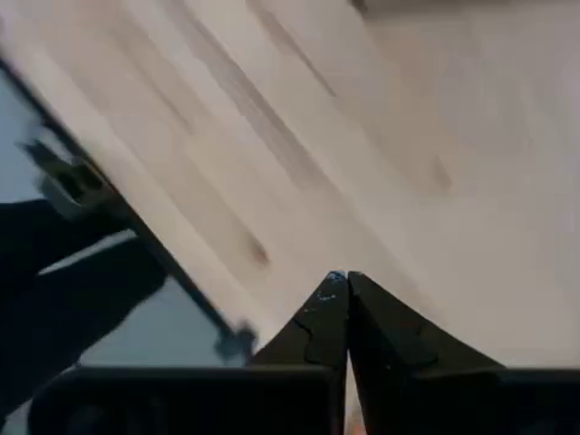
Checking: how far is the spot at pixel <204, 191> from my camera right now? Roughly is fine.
Depth: 39 cm.

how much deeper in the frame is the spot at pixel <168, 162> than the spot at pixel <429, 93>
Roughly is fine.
That's about 11 cm.

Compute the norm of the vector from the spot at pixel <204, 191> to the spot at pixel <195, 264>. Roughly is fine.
approx 8 cm

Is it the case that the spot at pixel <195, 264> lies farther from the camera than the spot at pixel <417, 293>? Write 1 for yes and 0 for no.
1

